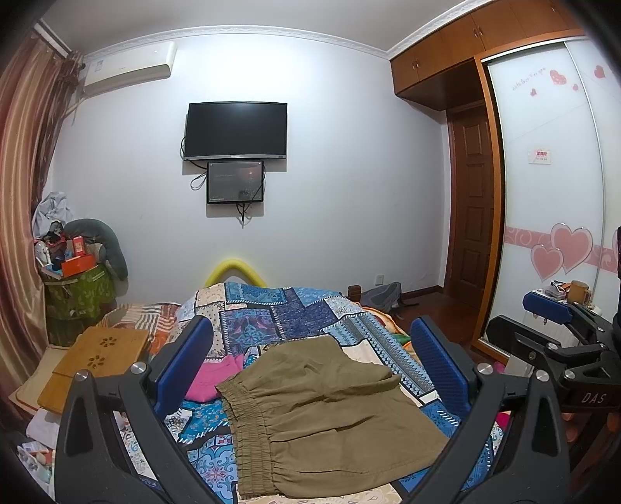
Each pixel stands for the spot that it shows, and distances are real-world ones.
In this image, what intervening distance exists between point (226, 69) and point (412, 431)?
2178 mm

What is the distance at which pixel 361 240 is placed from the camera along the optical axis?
1992 millimetres

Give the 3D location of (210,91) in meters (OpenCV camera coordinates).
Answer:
(-0.757, -1.175, 1.362)

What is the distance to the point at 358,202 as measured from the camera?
6.279ft

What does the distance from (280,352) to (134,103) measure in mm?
1977

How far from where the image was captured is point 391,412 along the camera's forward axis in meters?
0.38

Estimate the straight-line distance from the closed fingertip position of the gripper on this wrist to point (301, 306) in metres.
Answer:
0.81

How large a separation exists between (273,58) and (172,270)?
183.2cm

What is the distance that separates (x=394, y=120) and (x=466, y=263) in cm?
155.1

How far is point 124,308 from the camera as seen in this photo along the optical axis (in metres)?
0.92

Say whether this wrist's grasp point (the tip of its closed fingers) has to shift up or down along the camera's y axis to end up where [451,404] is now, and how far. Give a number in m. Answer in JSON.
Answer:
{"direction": "down", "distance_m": 0.028}

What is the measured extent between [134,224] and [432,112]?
9.701 feet

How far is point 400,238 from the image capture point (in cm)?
213.3

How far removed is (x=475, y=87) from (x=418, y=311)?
208.2cm

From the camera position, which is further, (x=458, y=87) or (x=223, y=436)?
(x=458, y=87)

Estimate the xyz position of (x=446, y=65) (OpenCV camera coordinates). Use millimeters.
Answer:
(1004, -1377, 1157)

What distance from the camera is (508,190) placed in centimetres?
104.5

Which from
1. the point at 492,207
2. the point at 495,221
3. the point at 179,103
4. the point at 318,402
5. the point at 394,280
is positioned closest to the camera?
the point at 318,402

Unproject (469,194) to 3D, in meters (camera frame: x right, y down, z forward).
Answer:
(1.536, -0.547, 1.929)

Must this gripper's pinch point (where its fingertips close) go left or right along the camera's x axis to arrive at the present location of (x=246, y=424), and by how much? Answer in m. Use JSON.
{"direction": "left", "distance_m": 0.112}

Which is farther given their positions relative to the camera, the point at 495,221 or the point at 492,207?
the point at 492,207

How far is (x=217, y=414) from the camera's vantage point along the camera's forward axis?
1.249 feet

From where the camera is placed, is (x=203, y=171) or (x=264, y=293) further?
(x=203, y=171)

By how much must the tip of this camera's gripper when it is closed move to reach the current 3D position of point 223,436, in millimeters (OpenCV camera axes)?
(-156, 295, 171)

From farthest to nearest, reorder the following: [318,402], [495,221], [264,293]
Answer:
[495,221]
[264,293]
[318,402]

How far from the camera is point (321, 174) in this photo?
1.77 meters

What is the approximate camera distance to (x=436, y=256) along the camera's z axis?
2.35 metres
